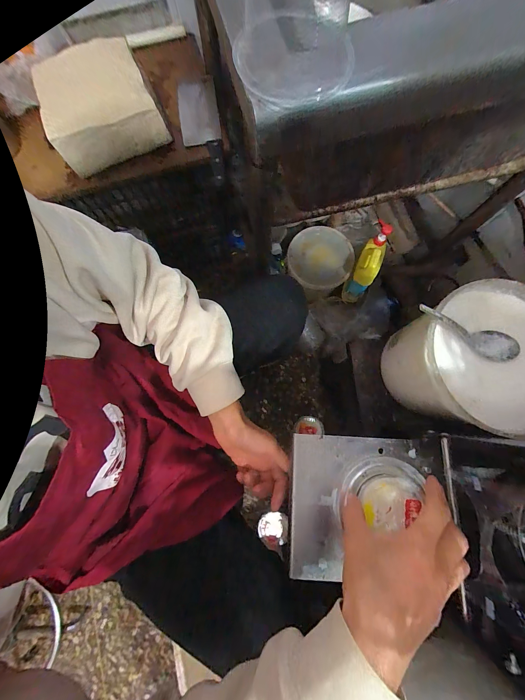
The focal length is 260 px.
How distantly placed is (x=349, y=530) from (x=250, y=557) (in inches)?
11.53

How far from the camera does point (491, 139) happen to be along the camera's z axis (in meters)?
0.406

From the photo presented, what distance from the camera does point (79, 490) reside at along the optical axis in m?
0.295

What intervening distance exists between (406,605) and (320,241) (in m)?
0.834

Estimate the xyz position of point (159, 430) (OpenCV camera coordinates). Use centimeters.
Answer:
(-16.8, 13.1, 42.9)

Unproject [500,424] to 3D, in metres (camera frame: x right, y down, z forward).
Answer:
(0.310, 0.096, 0.342)

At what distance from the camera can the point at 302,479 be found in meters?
0.362

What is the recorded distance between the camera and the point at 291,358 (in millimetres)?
918

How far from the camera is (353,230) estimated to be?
0.869m

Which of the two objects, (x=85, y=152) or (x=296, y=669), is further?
(x=85, y=152)

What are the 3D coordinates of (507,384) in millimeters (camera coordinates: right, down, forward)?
(336, 48, 361)

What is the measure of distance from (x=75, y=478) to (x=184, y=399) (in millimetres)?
219

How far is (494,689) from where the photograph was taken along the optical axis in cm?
33.9

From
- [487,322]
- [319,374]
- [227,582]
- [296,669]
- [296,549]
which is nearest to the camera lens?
[296,669]

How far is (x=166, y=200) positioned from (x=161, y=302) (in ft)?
1.336

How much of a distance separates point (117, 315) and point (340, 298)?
2.414 feet

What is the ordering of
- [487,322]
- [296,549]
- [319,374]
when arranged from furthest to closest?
1. [319,374]
2. [487,322]
3. [296,549]

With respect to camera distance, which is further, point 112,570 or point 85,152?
point 85,152

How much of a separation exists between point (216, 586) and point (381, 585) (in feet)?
1.132

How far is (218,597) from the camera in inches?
17.27

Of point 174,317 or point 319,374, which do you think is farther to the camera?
point 319,374

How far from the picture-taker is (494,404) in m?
0.352

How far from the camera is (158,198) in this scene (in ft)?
2.071
